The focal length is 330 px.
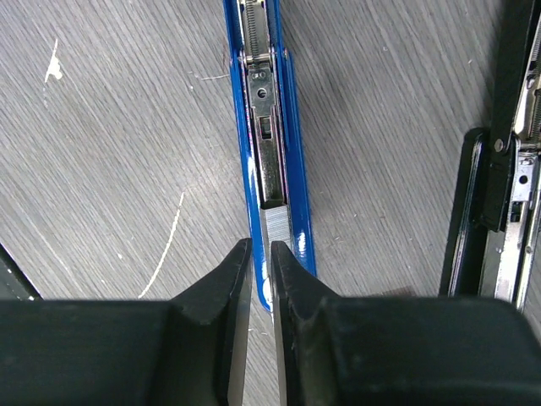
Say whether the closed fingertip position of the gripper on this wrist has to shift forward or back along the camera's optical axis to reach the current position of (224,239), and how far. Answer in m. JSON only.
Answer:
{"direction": "forward", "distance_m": 0.051}

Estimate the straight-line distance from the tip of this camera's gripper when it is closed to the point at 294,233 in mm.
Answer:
20

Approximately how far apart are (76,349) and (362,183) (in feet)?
0.561

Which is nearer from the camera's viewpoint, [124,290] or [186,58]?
[186,58]

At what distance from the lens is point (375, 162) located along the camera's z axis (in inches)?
7.11

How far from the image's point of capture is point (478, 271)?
179mm

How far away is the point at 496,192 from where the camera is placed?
158mm

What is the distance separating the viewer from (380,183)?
0.184 meters

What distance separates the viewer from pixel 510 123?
147 mm

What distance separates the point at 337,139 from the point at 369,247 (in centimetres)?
6.6

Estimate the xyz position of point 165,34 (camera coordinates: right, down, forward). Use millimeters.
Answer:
(-52, -89, 170)

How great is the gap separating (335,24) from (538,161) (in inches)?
4.50

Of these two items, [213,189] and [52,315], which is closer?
[52,315]

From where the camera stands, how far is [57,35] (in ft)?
0.570

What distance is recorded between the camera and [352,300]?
35 millimetres

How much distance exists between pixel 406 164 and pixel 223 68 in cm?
11.0

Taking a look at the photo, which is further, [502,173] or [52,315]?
[502,173]

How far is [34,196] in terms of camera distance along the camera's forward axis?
0.661ft

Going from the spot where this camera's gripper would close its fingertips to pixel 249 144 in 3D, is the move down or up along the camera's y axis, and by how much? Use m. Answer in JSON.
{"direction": "up", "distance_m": 0.047}

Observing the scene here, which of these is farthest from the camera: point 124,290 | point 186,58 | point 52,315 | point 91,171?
point 124,290

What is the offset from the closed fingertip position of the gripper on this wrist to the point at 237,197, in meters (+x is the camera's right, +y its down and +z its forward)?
(-0.014, -0.023, 0.043)

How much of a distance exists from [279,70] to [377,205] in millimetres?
92

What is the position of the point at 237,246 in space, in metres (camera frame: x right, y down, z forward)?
(-0.011, 0.016, 0.133)

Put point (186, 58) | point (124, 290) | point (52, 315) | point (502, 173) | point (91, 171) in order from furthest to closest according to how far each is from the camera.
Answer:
point (124, 290) → point (91, 171) → point (186, 58) → point (502, 173) → point (52, 315)

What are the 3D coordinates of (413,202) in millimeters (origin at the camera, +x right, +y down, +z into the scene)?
(83, -2, 185)

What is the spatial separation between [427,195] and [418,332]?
0.170 metres

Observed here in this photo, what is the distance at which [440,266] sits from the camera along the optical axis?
19.5 centimetres
